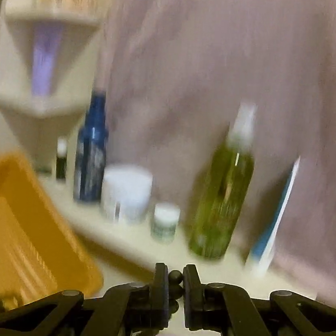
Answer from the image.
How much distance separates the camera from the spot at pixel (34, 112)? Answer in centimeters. 36.3 cm
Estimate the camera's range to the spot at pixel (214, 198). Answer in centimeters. 32.0 cm
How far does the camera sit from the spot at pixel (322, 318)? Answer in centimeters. 6.7 cm
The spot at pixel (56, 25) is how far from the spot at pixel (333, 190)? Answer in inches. 16.1 in
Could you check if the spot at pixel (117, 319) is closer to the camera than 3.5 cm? No
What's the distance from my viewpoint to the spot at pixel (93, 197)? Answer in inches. 15.8 in
